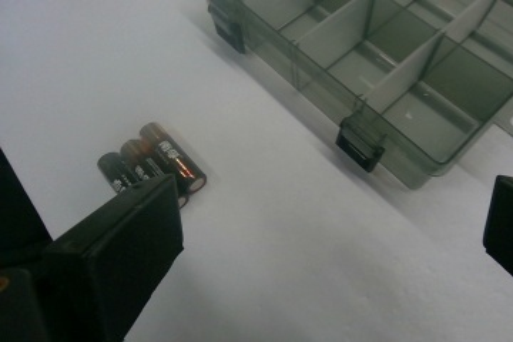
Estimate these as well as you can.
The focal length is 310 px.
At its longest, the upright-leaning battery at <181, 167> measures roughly 2.0 in.
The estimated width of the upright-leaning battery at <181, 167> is 0.6 in.
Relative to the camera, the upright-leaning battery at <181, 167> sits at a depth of 6.8 in.
